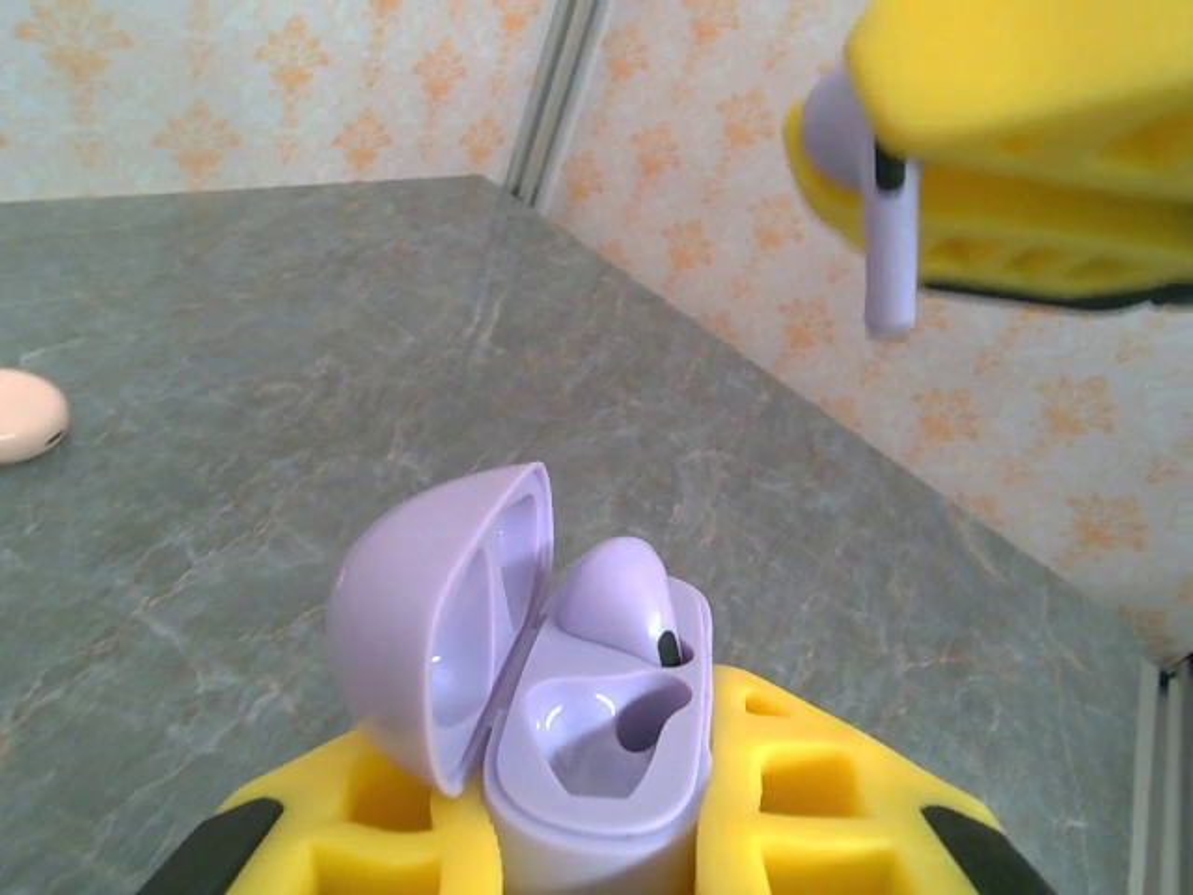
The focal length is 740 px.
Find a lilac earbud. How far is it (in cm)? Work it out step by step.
Position in the image: (616, 597)
Edges: (570, 574), (674, 611)
Apparent size = sqrt((674 - 570)^2 + (611 - 574)^2) = 110 px
True size ≈ 1.2 cm
Distance = focal length * true size / apparent size = 740 * 1.2 / 110 = 8.1 cm
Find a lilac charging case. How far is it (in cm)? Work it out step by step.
Position in the image: (461, 675)
Edges: (340, 679), (711, 679)
Apparent size = 711 - 340 = 371 px
True size ≈ 3.6 cm
Distance = focal length * true size / apparent size = 740 * 3.6 / 371 = 7.2 cm
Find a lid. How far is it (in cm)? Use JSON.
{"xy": [444, 586], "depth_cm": 6.1}
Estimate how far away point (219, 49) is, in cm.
49.6
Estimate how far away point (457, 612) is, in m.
0.070
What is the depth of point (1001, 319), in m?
0.567
